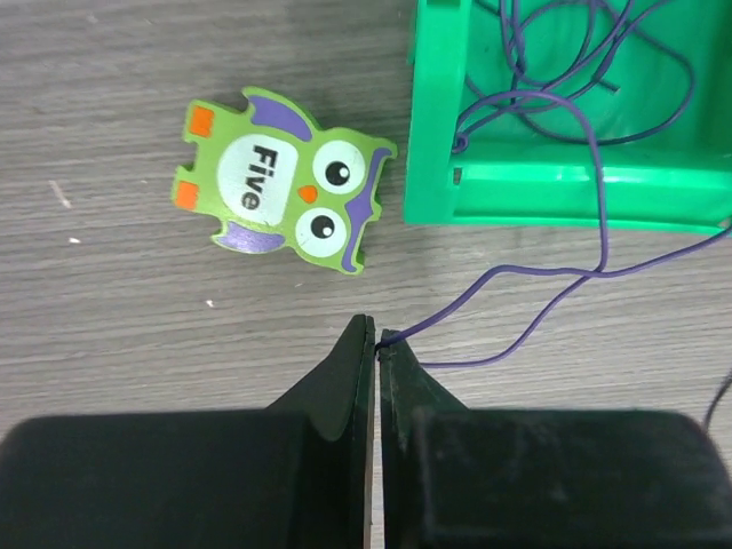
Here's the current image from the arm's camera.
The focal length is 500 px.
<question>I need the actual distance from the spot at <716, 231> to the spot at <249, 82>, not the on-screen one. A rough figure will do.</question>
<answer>roughly 16 centimetres</answer>
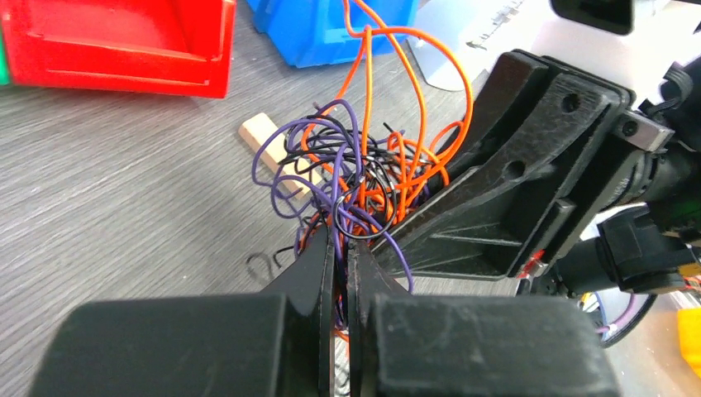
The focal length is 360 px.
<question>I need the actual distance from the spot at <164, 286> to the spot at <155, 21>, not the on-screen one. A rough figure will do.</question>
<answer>roughly 22 centimetres</answer>
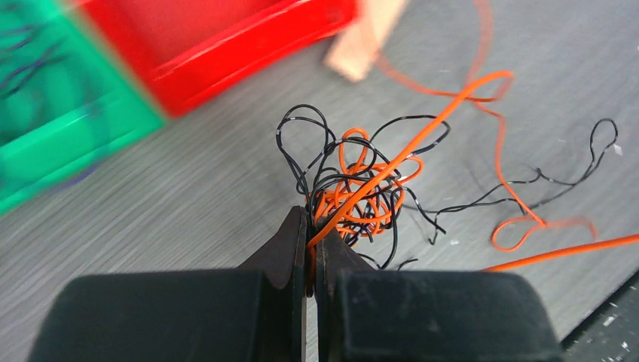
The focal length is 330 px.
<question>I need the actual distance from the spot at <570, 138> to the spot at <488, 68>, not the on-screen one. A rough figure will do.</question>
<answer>roughly 9 centimetres</answer>
